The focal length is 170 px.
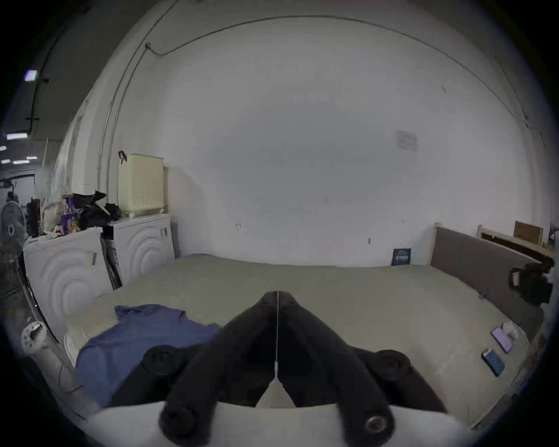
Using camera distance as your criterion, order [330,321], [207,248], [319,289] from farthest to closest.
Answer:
[207,248], [319,289], [330,321]

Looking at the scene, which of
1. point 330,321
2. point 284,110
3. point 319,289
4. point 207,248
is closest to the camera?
point 330,321

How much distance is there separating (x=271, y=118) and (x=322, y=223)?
2.824 feet

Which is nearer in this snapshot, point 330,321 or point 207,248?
point 330,321

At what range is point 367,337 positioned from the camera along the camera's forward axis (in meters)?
0.427

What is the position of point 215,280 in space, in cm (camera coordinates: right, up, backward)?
(-36.8, -31.7, -85.9)

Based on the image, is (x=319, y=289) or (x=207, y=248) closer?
(x=319, y=289)

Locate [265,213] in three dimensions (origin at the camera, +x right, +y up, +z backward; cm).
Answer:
(-10.3, 7.4, -116.7)

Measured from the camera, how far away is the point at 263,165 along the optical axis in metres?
1.124

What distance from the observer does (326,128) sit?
3.327ft

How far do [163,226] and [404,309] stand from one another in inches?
63.65

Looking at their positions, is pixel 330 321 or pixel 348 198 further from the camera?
pixel 348 198

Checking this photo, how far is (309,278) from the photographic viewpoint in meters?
0.924

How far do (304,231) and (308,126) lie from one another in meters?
0.752

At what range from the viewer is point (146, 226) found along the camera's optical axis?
36.40 inches

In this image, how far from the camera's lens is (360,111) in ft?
3.109

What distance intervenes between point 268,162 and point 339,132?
0.552 metres

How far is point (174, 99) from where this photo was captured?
1158 millimetres

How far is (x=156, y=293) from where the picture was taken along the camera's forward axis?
24.78 inches

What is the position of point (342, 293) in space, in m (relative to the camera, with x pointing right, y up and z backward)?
(0.310, -0.345, -0.740)

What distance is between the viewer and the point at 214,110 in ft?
3.673

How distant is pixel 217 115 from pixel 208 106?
163 millimetres

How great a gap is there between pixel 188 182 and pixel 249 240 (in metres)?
0.732
